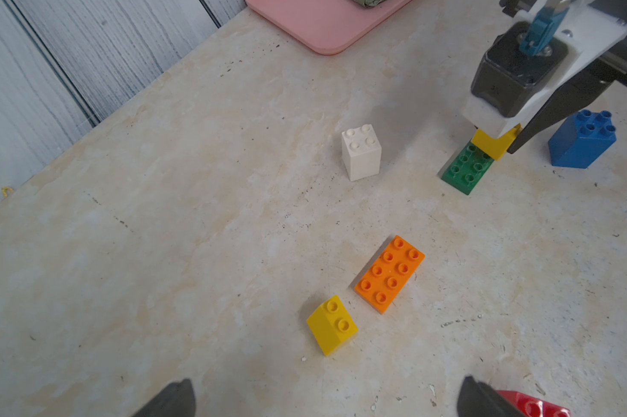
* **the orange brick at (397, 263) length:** 62 millimeters
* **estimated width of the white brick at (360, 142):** 37 millimeters
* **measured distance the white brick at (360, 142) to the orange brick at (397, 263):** 112 millimeters
